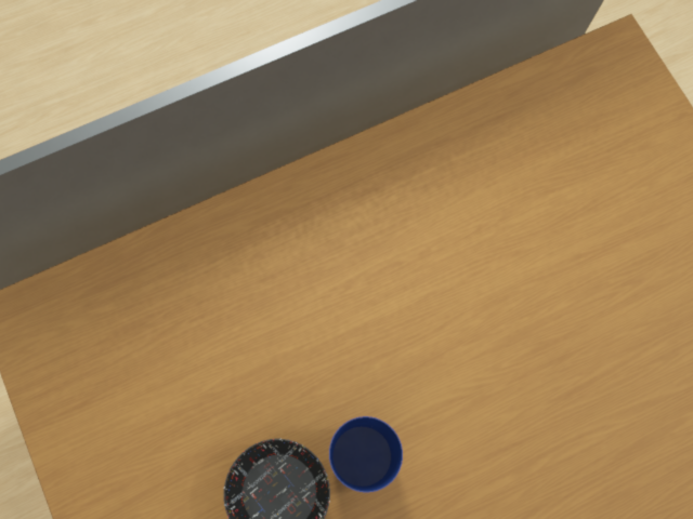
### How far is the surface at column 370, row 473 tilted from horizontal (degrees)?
0 deg.

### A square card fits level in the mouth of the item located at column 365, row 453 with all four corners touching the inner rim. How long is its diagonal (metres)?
0.090 m.

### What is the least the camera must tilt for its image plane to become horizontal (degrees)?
16 deg.

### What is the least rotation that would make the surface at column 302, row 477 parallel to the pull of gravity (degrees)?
90 deg.

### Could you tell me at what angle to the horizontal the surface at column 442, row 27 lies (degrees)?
90 deg.

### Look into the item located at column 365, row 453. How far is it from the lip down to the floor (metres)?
0.118 m.

